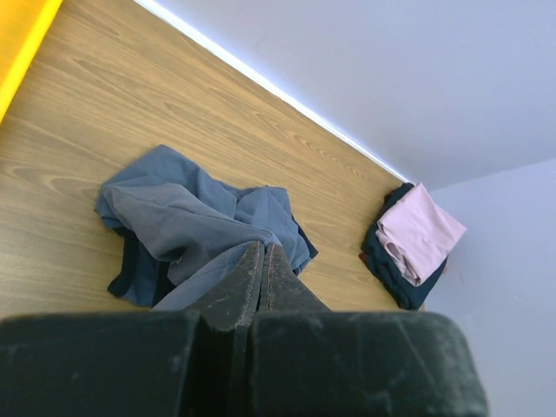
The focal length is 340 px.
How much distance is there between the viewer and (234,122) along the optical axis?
58.7 cm

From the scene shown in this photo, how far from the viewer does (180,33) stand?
1.810 ft

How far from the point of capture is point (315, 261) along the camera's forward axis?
25.40 inches

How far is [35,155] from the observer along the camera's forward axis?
0.39 m

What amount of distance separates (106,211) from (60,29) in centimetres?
24.5

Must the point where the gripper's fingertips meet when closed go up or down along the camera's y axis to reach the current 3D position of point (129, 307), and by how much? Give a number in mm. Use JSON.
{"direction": "down", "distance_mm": 101}

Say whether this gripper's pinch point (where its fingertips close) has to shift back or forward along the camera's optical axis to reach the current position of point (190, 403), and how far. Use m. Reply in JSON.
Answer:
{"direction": "back", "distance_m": 0.112}

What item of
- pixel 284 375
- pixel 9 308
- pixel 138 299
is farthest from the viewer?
pixel 138 299

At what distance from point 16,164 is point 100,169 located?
0.09 m

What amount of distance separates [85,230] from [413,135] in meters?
0.68

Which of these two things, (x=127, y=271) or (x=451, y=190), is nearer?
(x=127, y=271)

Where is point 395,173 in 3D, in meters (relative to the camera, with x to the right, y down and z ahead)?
(0.309, -0.107, 0.911)

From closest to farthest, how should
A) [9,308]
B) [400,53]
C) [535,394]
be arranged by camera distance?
[9,308]
[400,53]
[535,394]

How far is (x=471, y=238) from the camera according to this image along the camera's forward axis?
34.27 inches

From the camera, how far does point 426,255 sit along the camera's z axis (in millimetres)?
753

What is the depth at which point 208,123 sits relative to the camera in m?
0.55

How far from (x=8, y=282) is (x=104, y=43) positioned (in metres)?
0.33

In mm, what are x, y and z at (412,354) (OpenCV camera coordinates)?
(12, 13, 31)

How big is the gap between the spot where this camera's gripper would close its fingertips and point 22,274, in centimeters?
34.3

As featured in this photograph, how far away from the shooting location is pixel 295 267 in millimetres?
568

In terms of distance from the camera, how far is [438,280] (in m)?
0.90

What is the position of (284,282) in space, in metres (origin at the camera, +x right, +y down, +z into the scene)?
(0.001, 0.020, 0.096)

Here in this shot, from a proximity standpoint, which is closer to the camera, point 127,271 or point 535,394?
point 127,271

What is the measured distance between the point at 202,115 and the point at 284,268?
0.49m

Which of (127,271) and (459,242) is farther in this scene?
(459,242)

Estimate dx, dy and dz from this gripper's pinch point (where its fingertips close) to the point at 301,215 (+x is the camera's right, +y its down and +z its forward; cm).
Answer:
(4.5, -1.3, 49.7)

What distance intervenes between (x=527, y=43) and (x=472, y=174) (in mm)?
422
